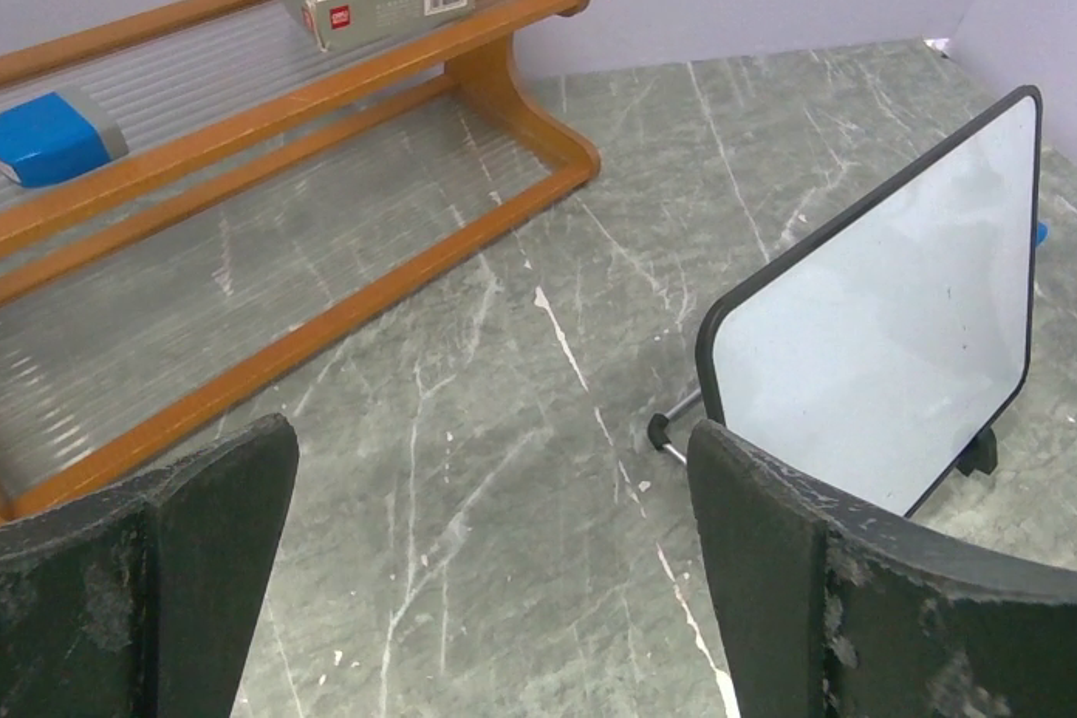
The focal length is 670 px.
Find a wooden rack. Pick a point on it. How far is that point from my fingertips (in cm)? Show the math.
Where the fingertips would meet: at (489, 429), depth ≈ 14.9 cm
Wooden rack: at (466, 45), depth ≈ 43.0 cm
Ahead = object depth - fingertip depth = 43.0 - 14.9 = 28.1 cm
Right of the fingertips ≈ -2.6 cm
Down from the fingertips ≈ -21.5 cm
Distance = √(ahead² + right² + down²) = √(28.1² + (-2.6)² + (-21.5)²) = 35.5 cm
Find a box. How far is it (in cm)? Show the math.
Pixel: (356, 10)
Opposite edges: (290, 13), (468, 13)
Size in the image = 468 - 290 = 178 px
Real size ≈ 11.3 cm
Distance = focal length × real size / size in the image = 670 × 11.3 / 178 = 42.5 cm
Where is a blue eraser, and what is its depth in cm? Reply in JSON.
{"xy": [51, 138], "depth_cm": 31.6}
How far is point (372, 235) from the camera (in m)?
0.53
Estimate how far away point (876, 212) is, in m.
0.30
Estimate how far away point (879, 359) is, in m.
0.34
